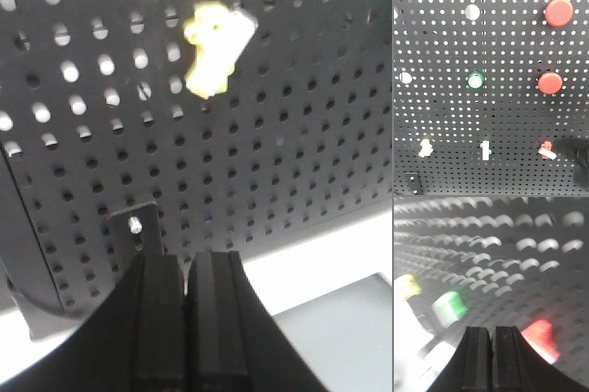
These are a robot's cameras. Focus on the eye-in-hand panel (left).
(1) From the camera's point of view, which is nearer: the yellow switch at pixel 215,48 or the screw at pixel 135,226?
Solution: The yellow switch
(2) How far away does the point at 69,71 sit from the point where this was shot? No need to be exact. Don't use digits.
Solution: One hundred seventy millimetres
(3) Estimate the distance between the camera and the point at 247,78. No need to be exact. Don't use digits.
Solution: Two hundred six millimetres
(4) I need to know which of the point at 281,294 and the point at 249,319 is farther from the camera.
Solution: The point at 281,294
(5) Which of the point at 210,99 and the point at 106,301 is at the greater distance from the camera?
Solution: The point at 210,99
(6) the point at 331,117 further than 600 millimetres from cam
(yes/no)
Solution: No
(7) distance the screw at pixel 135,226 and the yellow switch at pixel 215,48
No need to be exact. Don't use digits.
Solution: One hundred eight millimetres
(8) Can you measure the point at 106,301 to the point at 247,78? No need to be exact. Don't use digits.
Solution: One hundred fifty-two millimetres
